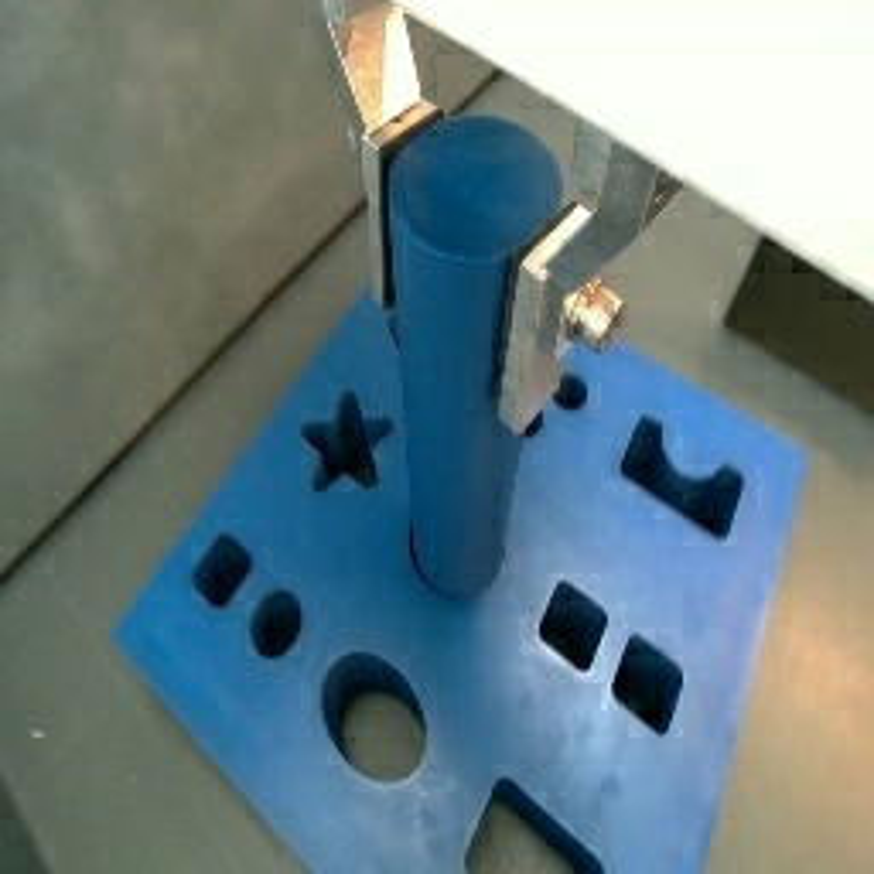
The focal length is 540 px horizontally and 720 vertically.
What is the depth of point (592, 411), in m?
0.261
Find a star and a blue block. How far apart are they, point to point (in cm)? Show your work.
Star: pixel (343, 445), depth: about 28.6 cm
Blue block: pixel (599, 687), depth: about 20.8 cm
Gap in the image plane: about 13.2 cm
Depth gap = 28.6 - 20.8 = 7.8 cm
Total distance = sqrt(gap in the image plane^2 + depth gap^2) = sqrt(13.2^2 + 7.8^2) = 15.3 cm
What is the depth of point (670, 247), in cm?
37.6
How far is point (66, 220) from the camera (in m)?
0.296
